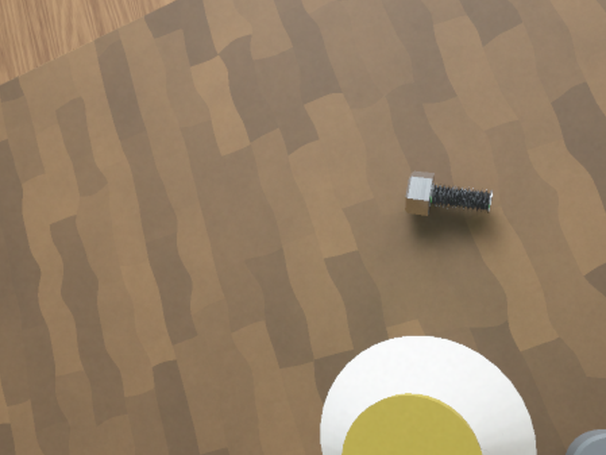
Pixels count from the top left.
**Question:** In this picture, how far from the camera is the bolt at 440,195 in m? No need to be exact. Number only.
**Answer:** 0.33

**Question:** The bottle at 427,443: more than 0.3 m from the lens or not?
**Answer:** No

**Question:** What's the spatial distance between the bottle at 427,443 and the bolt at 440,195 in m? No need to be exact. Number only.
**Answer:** 0.20

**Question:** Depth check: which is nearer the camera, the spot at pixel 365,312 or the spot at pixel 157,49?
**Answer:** spot at pixel 365,312

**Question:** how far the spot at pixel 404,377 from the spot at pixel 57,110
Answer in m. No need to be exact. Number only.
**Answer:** 0.31

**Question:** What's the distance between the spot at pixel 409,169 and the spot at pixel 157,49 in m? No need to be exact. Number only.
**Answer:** 0.17

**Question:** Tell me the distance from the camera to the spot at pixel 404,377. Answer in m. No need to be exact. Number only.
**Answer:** 0.18

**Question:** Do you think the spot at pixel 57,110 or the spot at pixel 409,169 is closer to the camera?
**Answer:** spot at pixel 409,169

